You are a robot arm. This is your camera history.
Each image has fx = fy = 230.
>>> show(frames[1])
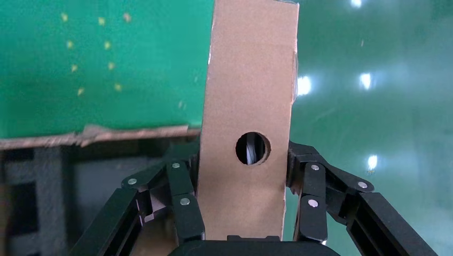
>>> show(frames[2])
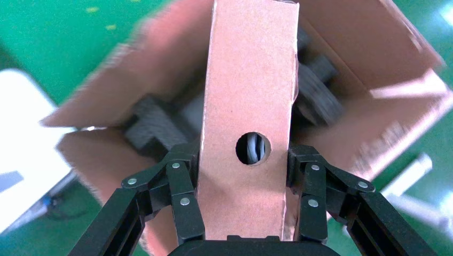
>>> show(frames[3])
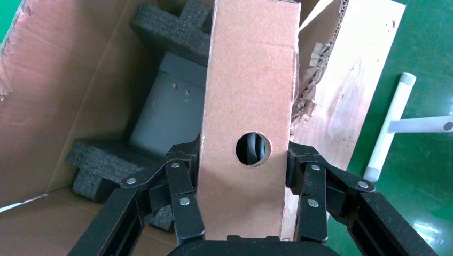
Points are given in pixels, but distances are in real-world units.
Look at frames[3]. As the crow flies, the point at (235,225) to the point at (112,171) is 31.1 cm.
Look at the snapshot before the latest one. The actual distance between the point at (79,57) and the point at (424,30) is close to 77.0 cm.
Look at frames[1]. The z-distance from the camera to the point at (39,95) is 49.0 cm.
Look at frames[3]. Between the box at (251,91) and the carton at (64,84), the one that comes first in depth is the box.
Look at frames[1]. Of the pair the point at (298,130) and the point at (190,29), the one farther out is the point at (298,130).
